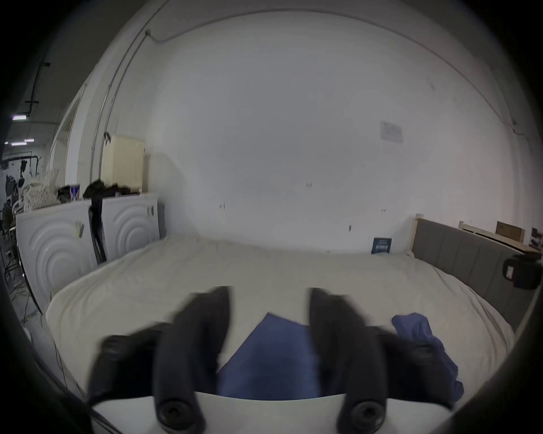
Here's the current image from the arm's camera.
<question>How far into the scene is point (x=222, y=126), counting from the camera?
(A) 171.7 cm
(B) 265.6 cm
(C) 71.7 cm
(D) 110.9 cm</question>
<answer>(D) 110.9 cm</answer>
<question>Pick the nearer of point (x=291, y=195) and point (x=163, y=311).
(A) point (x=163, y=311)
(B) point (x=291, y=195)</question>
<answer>(A) point (x=163, y=311)</answer>
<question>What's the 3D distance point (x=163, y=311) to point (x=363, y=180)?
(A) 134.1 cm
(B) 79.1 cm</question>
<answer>(A) 134.1 cm</answer>
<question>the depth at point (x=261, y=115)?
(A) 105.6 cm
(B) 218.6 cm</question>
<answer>(A) 105.6 cm</answer>
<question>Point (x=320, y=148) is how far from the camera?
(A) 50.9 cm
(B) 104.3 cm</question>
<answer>(B) 104.3 cm</answer>
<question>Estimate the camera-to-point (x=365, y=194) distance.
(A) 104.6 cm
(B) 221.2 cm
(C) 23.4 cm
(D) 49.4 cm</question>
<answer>(A) 104.6 cm</answer>
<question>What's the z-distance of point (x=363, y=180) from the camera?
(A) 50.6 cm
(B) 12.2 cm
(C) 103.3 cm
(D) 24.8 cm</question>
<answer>(C) 103.3 cm</answer>
